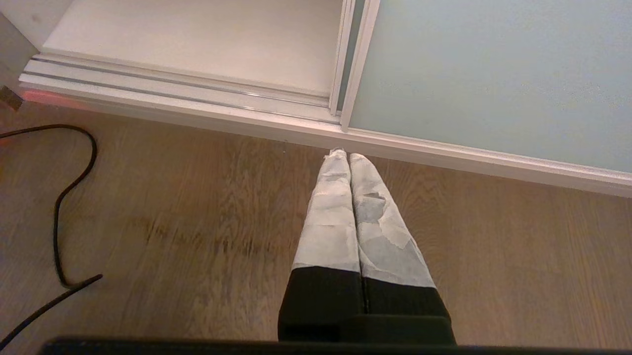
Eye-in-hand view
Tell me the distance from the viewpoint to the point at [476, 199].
0.800 m from the camera.
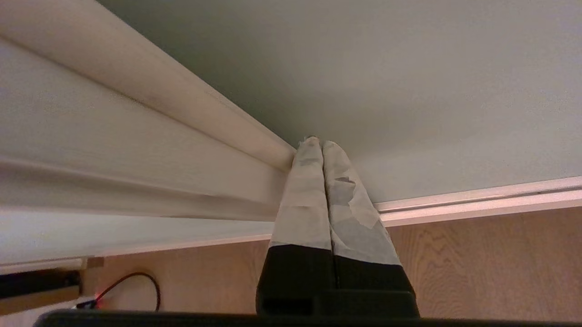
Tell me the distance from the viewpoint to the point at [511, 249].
0.664 m from the camera.
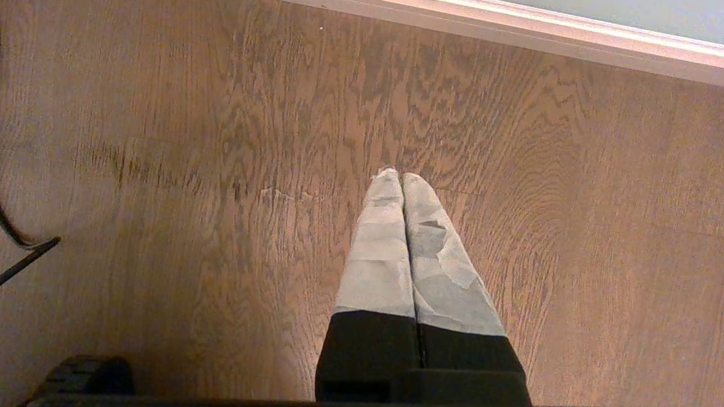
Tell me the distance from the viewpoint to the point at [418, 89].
0.575 m from the camera.
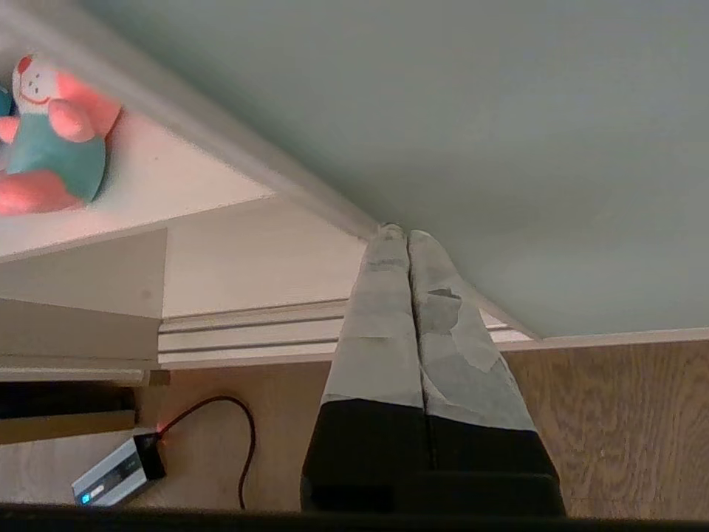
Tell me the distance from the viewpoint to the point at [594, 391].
0.750 m from the camera.
